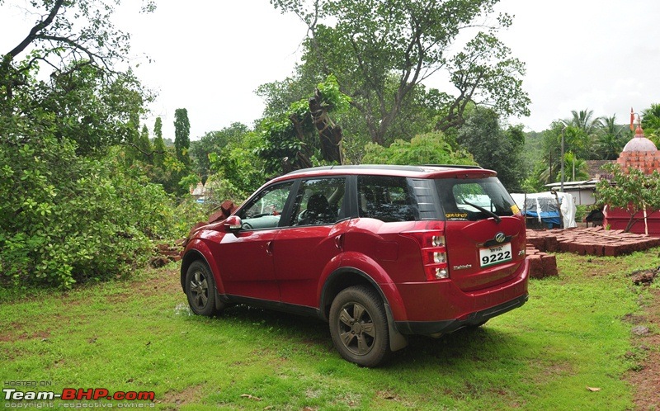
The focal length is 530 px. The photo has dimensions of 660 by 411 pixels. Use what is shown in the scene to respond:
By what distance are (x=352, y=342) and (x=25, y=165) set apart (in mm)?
6620

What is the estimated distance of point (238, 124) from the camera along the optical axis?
6412 cm

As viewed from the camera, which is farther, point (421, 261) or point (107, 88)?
point (107, 88)

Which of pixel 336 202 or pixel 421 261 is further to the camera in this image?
pixel 336 202

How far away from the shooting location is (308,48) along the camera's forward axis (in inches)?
1078

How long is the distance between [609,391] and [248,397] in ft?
8.94

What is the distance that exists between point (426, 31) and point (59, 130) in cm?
2033

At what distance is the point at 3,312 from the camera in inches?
275

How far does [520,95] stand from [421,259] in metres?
26.5

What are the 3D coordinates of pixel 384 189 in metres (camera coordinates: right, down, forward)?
(0.48, -0.14, 4.62)

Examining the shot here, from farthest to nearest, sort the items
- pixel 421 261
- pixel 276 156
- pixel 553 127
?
pixel 553 127 → pixel 276 156 → pixel 421 261

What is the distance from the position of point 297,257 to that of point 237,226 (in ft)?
3.29

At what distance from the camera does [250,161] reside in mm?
16797

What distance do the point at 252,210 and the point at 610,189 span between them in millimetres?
13099

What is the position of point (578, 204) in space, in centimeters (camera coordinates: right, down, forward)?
(1476, -7, 3148)

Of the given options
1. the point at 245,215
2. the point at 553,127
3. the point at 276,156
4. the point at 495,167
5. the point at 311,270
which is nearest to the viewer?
the point at 311,270

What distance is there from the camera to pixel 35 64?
11109 millimetres

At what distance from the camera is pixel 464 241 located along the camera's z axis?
4242 mm

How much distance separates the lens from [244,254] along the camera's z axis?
5.68 m

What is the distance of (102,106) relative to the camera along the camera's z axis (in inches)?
471

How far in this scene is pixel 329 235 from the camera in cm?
478

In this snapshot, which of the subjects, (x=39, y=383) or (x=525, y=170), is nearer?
(x=39, y=383)

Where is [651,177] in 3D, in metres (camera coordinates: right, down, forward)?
(9.61, -0.85, 15.86)
